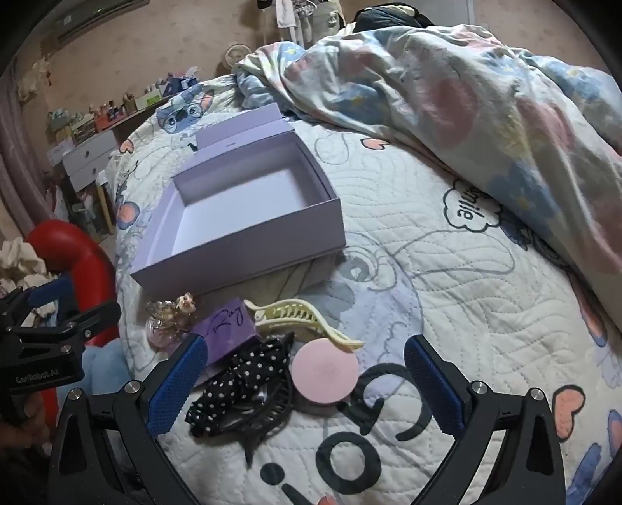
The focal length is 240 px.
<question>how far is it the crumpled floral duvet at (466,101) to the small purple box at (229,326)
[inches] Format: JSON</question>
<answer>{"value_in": 16.2}</answer>
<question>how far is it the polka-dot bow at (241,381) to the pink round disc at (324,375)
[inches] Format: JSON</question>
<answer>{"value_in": 2.3}</answer>
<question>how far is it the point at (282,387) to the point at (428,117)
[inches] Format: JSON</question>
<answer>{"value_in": 16.1}</answer>
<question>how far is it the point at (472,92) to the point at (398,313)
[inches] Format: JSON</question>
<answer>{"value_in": 12.9}</answer>
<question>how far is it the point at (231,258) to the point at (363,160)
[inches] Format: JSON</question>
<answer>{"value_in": 10.4}</answer>
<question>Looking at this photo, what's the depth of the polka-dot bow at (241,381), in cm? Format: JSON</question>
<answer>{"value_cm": 14.6}</answer>
